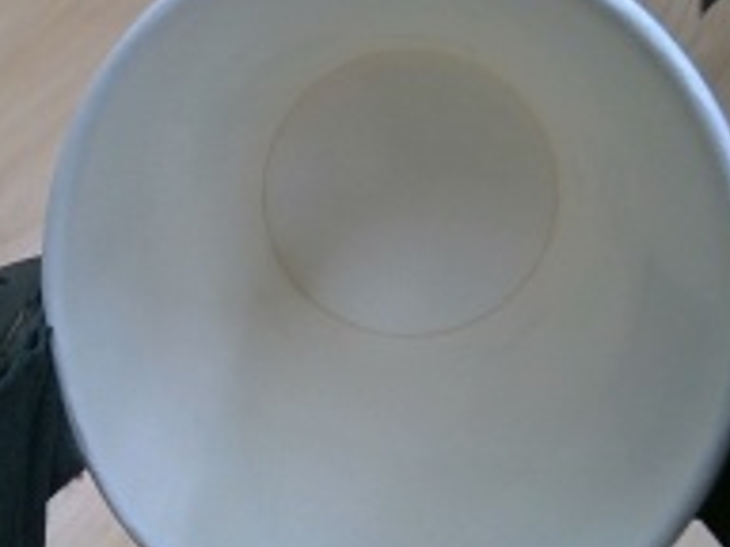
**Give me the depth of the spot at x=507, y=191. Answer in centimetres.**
Approximately 11.9 centimetres.

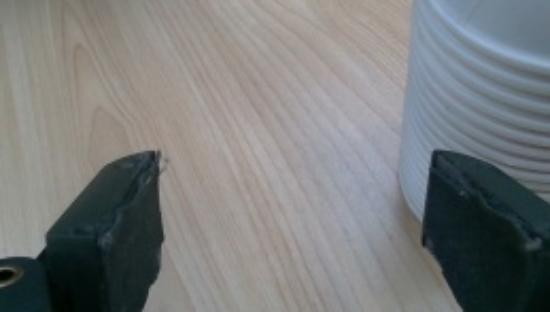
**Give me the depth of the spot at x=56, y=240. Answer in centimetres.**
Approximately 6.7 centimetres.

